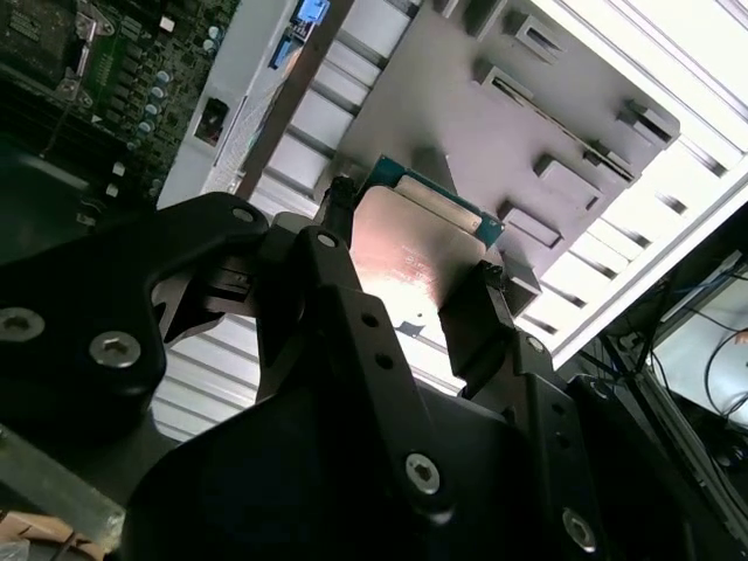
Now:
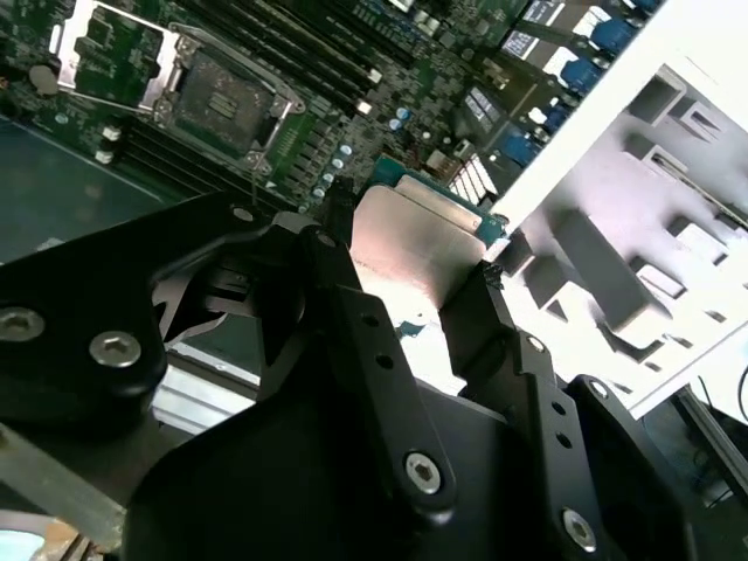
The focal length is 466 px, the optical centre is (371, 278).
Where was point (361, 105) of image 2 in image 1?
[163, 22]
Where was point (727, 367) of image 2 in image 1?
[691, 353]
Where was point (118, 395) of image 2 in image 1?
on the gripper
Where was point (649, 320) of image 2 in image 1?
hidden
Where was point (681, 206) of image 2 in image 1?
[546, 143]
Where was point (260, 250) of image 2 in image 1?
on the gripper
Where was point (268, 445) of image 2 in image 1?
on the gripper
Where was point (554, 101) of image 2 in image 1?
out of view
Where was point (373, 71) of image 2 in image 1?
out of view
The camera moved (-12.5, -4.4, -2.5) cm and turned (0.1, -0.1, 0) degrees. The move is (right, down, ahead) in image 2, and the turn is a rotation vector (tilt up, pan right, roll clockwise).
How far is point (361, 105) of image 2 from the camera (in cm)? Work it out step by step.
In image 1: (163, 22)
Lens distortion: small
Corrected for the turn = (163, 22) rotated by (-0.1, 0.1, 0) degrees = (164, 23)
Shift in x = 164 - 361 = -197 px
Pixels from centre = 164 - 371 = -207 px
Depth = (focal length × move right - pixels from centre × move ahead) / shift = (466 × (-12.5) - (-207) × (-2.5)) / (-197) = (-5825 - 517.5) / (-197) = -6342.5 / (-197) = 32.2 cm
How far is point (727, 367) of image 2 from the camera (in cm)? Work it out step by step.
In image 1: (691, 353)
Lens distortion: small
Corrected for the turn = (691, 353) rotated by (-0.1, 0.1, 0) degrees = (692, 354)
Shift in x = 692 - 727 = -35 px
Pixels from centre = 692 - 371 = 321 px
Depth = (focal length × move right - pixels from centre × move ahead) / shift = (466 × (-12.5) - 321 × (-2.5)) / (-35) = (-5825 - (-802.5)) / (-35) = -5022.5 / (-35) = 143.5 cm
